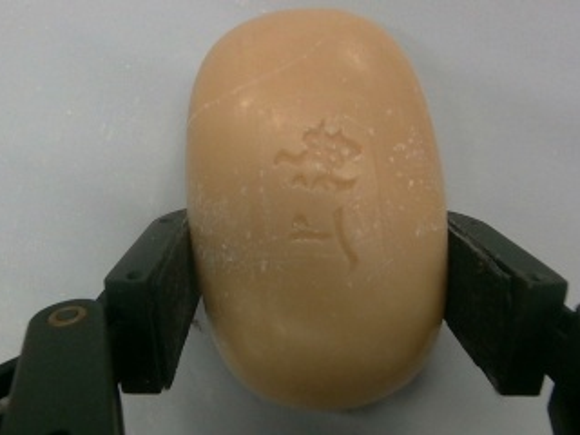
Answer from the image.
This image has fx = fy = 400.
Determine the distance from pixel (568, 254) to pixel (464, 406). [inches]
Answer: 1.9
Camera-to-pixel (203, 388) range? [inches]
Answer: 3.6
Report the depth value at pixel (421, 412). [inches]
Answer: 4.2
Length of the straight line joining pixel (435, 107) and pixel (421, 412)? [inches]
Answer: 3.2
